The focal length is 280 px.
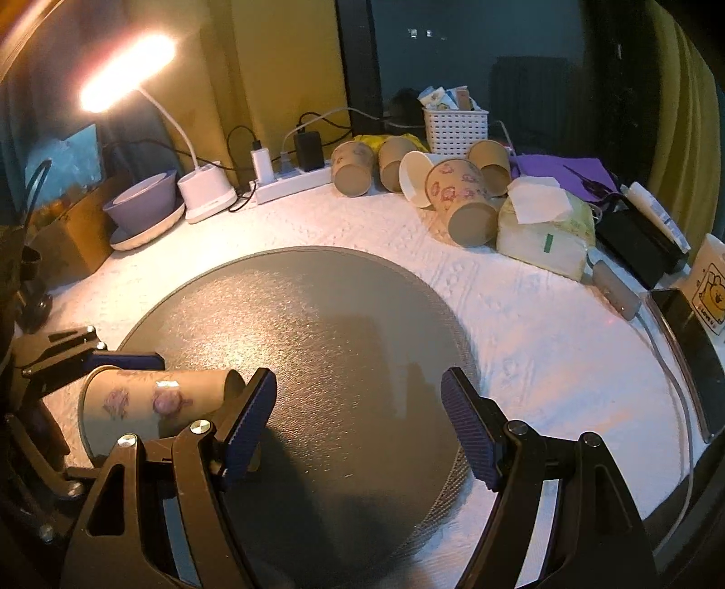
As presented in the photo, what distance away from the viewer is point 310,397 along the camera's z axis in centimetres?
16.4

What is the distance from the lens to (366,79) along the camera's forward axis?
0.387m

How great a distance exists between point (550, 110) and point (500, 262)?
1.943 feet

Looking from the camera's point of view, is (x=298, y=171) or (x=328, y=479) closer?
(x=328, y=479)

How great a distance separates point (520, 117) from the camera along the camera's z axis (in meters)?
0.479

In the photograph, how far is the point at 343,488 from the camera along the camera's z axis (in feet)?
0.397

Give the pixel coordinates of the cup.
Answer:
(153, 403)

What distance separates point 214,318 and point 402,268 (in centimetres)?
17.1

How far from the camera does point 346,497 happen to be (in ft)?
0.384

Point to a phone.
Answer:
(688, 335)

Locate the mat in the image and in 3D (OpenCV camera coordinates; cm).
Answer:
(344,326), at (-1.2, 1.8, 20.3)

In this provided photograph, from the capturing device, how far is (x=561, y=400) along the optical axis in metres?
0.135

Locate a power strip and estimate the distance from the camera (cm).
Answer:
[290,183], 41.9 cm

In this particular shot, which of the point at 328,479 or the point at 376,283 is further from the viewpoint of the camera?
the point at 376,283

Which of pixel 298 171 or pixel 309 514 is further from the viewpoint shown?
pixel 298 171

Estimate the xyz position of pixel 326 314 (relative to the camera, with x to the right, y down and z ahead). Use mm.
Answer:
(-27, 10, 215)

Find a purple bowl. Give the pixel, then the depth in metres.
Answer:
(140, 204), 0.340 metres

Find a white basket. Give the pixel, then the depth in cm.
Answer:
[455,132], 35.6 cm

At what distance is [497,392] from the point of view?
150 mm

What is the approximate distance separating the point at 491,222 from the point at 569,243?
7.6 centimetres

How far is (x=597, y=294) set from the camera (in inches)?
7.36

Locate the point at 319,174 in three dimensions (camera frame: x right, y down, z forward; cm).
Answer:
(-6.9, -21.0, 43.1)

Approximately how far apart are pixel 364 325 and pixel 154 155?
0.542 m
